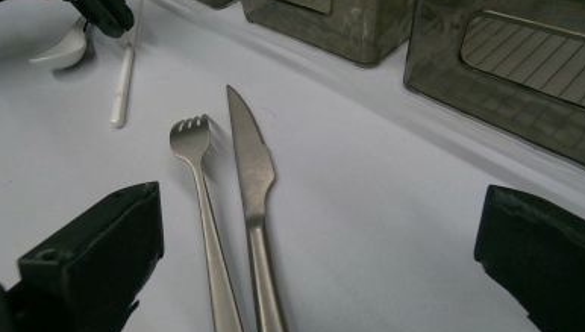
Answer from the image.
Out of the fork seen at <205, 214> and the point at <37, 191>, the one further from the camera is the point at <37, 191>.
In this photo, of the point at <322, 18> and the knife seen at <253, 184>, the more distant one is the point at <322, 18>.
Ranking the point at <511, 237> and the point at <378, 316> by depth, the farther comes out as the point at <378, 316>.
